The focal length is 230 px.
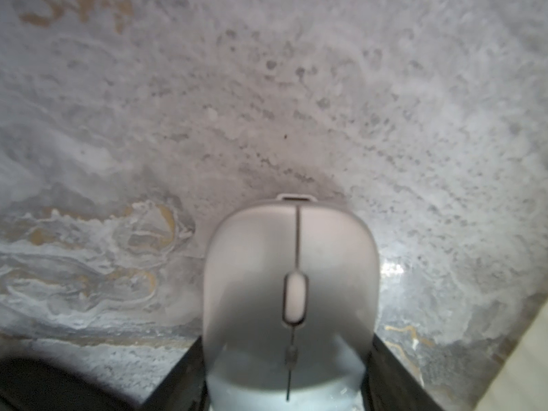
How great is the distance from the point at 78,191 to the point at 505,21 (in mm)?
130

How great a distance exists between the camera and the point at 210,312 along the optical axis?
0.213 ft

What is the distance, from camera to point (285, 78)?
64 millimetres

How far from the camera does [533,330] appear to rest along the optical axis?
9.2cm

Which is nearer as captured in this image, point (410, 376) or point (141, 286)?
point (410, 376)

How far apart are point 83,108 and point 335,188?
0.08 metres

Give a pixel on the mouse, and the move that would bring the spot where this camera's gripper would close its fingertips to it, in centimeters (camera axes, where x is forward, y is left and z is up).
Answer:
(290, 277), offset (-3.3, 0.1, 3.4)

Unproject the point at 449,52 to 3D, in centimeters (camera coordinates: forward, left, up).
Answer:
(6.1, -4.8, 3.9)

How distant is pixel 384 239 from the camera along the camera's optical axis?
83 millimetres

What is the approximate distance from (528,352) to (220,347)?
5.14 inches

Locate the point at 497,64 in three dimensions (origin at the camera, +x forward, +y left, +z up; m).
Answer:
(0.062, -0.063, 0.037)

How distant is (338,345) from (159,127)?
0.08m

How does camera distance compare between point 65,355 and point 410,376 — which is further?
point 65,355

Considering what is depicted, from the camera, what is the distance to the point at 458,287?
3.58 inches

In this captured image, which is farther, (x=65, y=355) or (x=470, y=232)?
(x=65, y=355)

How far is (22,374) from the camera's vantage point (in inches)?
3.78

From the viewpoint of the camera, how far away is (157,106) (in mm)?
67

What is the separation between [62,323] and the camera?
9.5 cm
